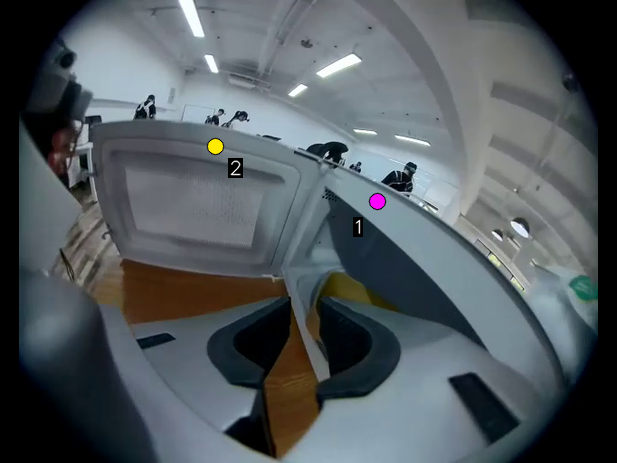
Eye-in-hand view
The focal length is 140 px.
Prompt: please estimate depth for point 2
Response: around 5.0 in

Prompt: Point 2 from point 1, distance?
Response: around 7.3 in

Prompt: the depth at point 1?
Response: around 4.5 in

